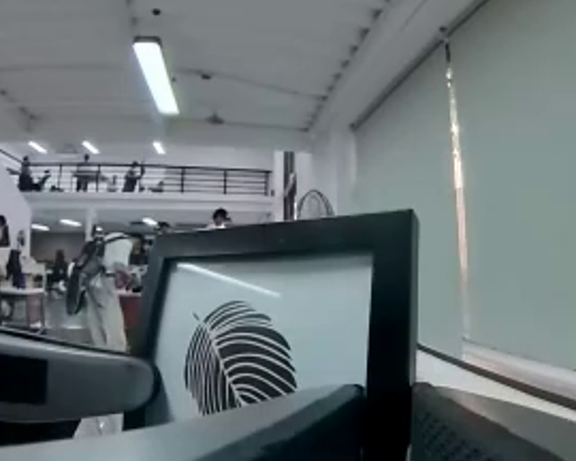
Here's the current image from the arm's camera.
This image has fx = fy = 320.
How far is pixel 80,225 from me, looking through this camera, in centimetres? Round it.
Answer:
~526 centimetres
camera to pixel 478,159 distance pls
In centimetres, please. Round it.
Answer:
~180 centimetres
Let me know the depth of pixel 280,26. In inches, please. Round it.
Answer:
~114 inches
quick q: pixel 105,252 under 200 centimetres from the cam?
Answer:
No
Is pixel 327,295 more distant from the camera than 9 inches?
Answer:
No
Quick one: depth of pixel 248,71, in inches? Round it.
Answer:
~147 inches
